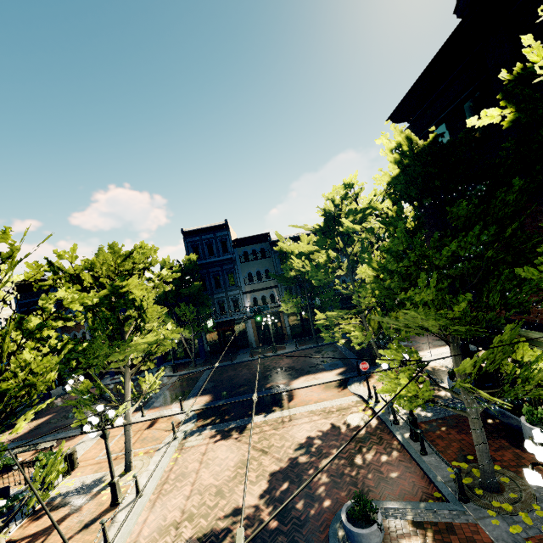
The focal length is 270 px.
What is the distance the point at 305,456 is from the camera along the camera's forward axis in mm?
10922

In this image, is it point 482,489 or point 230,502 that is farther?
point 230,502

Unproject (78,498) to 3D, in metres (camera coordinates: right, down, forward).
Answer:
(-7.80, 9.17, 10.97)

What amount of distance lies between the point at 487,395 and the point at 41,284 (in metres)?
14.4

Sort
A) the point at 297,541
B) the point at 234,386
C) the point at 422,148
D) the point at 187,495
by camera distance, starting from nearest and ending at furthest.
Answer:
1. the point at 422,148
2. the point at 297,541
3. the point at 187,495
4. the point at 234,386

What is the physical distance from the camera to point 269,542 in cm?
766

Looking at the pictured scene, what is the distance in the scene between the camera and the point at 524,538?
6.40 m

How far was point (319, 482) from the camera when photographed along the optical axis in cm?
945

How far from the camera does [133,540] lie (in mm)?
8609

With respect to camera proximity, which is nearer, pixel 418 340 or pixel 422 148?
pixel 422 148

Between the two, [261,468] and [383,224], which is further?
[261,468]

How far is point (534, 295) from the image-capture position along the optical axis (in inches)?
346

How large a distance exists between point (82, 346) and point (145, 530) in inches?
251

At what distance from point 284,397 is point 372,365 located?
663 centimetres

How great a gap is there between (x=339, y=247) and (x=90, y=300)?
11.3 m

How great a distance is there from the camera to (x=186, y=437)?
1422 centimetres

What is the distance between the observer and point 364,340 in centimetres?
1436

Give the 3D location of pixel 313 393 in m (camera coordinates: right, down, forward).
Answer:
(2.52, 7.31, 16.30)

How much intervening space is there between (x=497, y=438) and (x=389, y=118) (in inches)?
569

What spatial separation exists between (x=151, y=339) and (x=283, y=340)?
20.9 meters

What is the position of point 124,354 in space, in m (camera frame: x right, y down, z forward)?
(-6.18, 3.47, 11.39)

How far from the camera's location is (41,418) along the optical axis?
21453mm

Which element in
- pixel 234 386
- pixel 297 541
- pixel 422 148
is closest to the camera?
pixel 422 148
